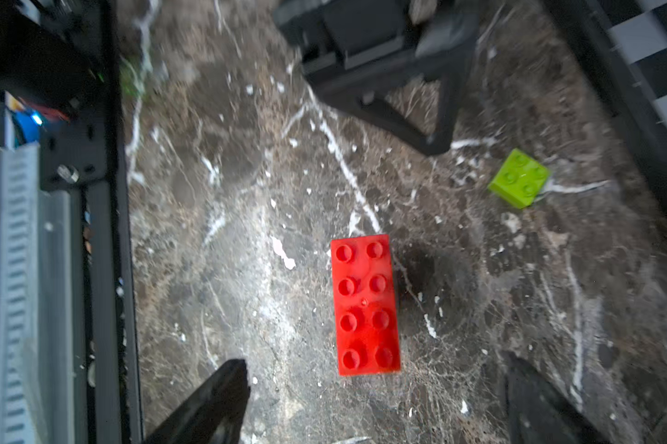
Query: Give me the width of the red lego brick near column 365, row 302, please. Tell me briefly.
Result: roughly 3.2cm
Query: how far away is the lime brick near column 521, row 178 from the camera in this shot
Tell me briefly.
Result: 23.9cm.
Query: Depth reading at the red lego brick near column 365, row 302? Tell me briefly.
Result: Somewhere near 15.9cm.
